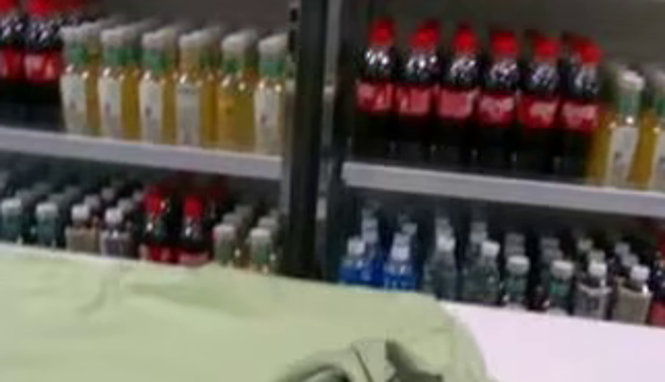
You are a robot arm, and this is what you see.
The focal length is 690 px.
Of the two, the point at (554, 71) and the point at (219, 343), the one nearest the camera is the point at (219, 343).
Relative to the camera, the point at (71, 232) sits at a depth of 1347 millimeters.
Along the camera's viewing axis, the point at (643, 203) is 1167 millimeters out.
